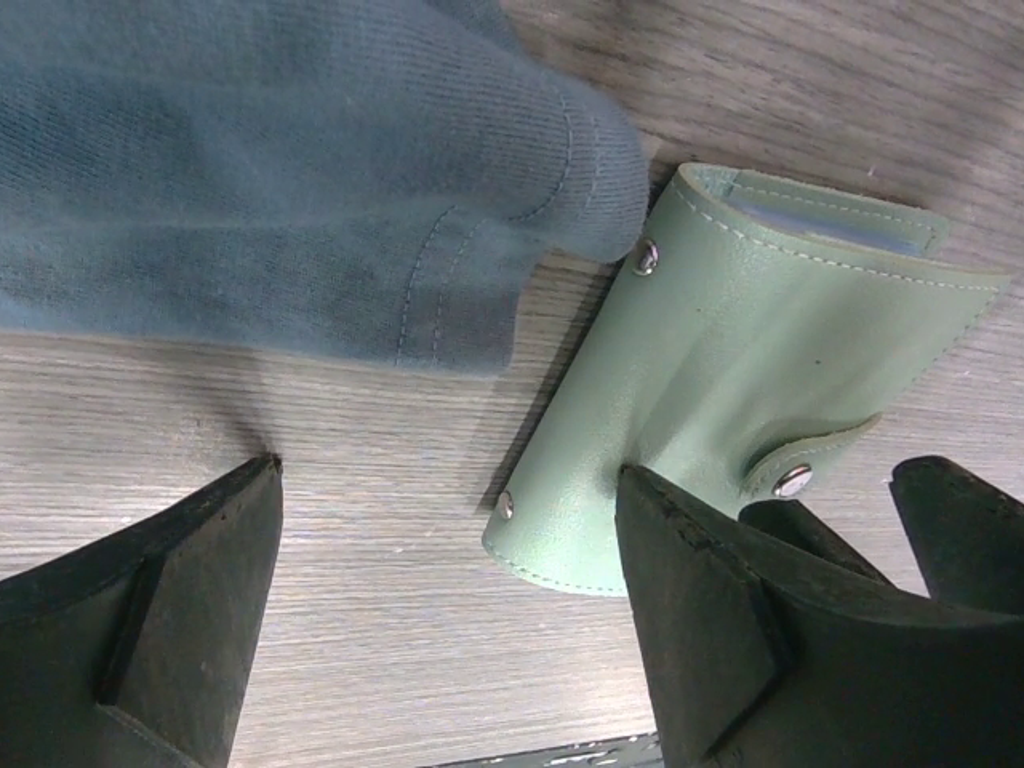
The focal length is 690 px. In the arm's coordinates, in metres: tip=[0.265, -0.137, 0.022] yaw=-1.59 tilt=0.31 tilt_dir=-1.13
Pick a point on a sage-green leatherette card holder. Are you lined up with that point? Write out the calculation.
Sage-green leatherette card holder: pixel (748, 359)
Where the gripper would land: (433, 437)
Gap right in the picture ≈ 0.052 m
Gap up in the picture ≈ 0.032 m
Picture right, in the arm's axes = (cos(yaw), sin(yaw)) = (cos(-1.59), sin(-1.59)) = (-0.019, -1.000)
Picture up, in the arm's axes = (-sin(yaw), cos(yaw)) = (1.000, -0.019)
Move = gap right × picture right + gap up × picture up = 0.052 × (-0.019, -1.000) + 0.032 × (1.000, -0.019) = (0.031, -0.053) m
New position = tip + move = (0.265, -0.137) + (0.031, -0.053) = (0.296, -0.190) m
Length of the move = √(0.031² + (-0.053)²) = 0.061 m
Lined up (within 0.02 m)? 0.061 ≥ 0.02, so no
